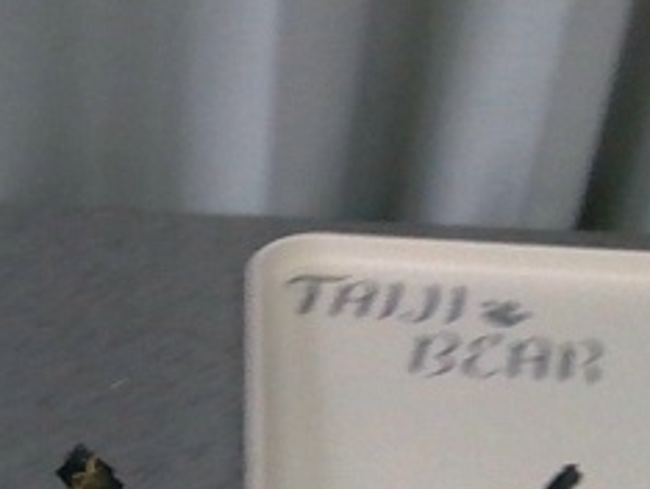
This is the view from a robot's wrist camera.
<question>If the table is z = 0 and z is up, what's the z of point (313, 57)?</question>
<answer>around 3.7 inches</answer>
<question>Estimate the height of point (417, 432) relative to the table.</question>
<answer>around 0.0 inches</answer>
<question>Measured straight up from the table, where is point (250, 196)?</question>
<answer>around 0.8 inches</answer>
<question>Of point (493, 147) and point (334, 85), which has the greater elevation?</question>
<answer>point (334, 85)</answer>
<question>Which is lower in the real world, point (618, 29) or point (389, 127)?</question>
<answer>point (389, 127)</answer>
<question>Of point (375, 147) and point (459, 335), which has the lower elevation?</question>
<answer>point (459, 335)</answer>
